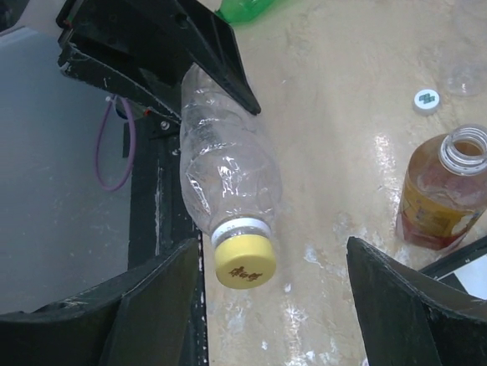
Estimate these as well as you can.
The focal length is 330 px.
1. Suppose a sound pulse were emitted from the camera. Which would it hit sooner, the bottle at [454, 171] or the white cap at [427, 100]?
the bottle
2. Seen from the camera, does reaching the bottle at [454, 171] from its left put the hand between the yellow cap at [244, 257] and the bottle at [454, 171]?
yes
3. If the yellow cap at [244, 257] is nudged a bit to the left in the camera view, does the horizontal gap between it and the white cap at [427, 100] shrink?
no
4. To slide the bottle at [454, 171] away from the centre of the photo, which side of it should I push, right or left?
left
